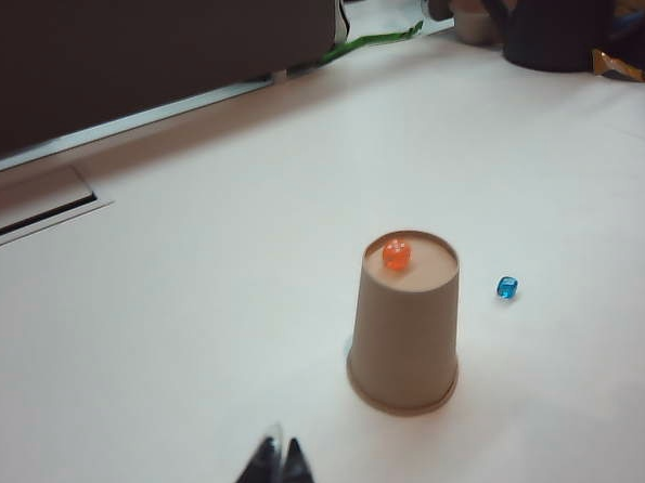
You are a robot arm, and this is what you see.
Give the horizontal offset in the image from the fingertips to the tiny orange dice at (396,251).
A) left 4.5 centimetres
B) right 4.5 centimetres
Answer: B
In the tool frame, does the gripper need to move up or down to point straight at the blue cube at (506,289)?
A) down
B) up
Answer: A
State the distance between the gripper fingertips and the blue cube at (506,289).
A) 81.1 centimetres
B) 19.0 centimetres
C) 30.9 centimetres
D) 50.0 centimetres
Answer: C
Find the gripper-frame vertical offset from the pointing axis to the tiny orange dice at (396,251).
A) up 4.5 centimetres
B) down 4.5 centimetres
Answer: B
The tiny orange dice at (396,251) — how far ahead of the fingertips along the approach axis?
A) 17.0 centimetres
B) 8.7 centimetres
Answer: A
